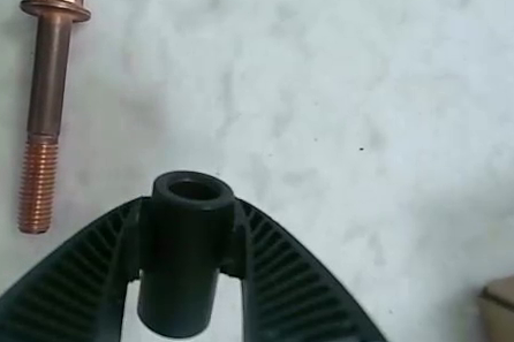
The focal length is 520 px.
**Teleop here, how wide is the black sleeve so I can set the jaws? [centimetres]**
2.0

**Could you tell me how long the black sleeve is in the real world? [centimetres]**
4.0

